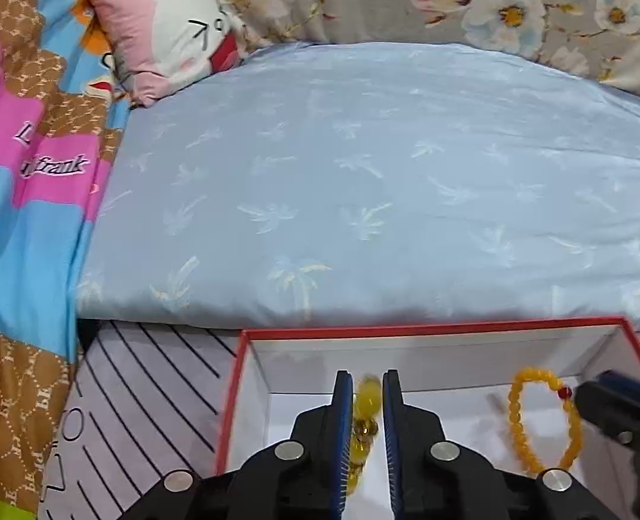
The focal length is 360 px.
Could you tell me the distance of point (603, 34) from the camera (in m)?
0.60

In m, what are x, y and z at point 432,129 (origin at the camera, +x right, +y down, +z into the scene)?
(0.138, -0.169, 0.429)

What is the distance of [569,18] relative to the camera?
61.5 cm

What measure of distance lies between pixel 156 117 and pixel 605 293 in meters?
0.62

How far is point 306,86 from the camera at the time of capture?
577mm

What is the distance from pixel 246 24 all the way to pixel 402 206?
78.7 cm

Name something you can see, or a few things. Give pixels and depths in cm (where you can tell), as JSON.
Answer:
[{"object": "red box", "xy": [424, 329], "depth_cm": 17.6}, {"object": "light blue quilt", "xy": [424, 186], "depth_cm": 32.3}, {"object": "pink pillow", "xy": [164, 26], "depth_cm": 54.4}, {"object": "orange bracelet", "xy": [543, 423]}, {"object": "chunky yellow bracelet", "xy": [365, 423]}]

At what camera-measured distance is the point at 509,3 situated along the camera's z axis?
643 millimetres

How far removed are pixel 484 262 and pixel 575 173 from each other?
0.815 feet

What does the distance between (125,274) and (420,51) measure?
802 millimetres

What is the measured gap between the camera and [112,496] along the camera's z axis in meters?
0.16

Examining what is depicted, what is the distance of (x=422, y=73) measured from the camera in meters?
0.65

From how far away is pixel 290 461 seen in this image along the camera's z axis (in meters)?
0.07

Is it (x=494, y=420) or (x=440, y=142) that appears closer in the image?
(x=494, y=420)

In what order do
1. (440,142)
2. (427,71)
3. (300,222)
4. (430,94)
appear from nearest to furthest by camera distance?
1. (300,222)
2. (440,142)
3. (430,94)
4. (427,71)

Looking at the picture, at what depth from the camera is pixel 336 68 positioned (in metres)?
0.67

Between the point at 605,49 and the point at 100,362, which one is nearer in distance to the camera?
the point at 100,362

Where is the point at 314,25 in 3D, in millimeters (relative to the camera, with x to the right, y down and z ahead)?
(-32, -589, 781)
